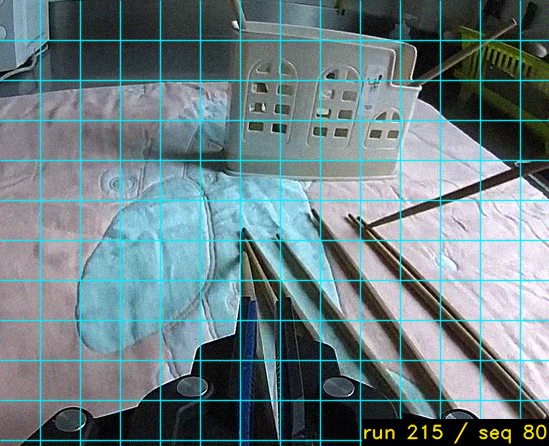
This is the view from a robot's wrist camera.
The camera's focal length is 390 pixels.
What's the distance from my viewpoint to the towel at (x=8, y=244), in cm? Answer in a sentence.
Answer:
From the viewpoint of this photo, the towel at (x=8, y=244) is 26.0 cm away.
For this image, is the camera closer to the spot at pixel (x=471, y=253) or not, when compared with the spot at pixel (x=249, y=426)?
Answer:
No
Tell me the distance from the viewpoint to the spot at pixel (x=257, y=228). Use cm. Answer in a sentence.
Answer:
The camera is separated from the spot at pixel (x=257, y=228) by 32.3 cm.
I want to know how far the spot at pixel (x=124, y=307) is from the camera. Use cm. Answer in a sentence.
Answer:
The range from the camera to the spot at pixel (x=124, y=307) is 23.8 cm.
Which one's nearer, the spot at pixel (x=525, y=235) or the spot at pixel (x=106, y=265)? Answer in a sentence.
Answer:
In the comparison between the spot at pixel (x=525, y=235) and the spot at pixel (x=106, y=265), the closer to the camera is the spot at pixel (x=106, y=265).
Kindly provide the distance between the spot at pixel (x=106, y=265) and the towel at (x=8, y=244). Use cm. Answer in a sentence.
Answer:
The distance separating the spot at pixel (x=106, y=265) and the towel at (x=8, y=244) is roughly 9.0 cm.
